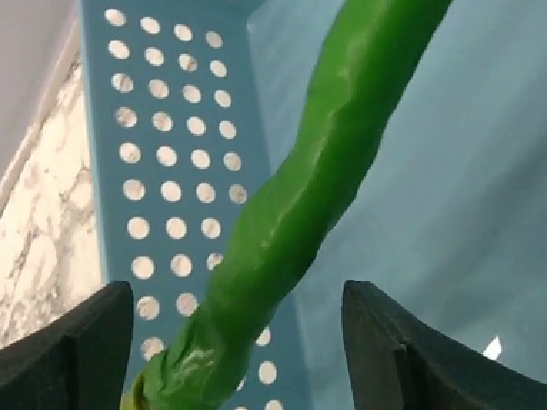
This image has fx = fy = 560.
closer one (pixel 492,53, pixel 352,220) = pixel 492,53
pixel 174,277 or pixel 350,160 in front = pixel 350,160
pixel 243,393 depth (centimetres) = 20.9
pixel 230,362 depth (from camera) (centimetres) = 13.5
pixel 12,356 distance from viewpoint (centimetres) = 9.2
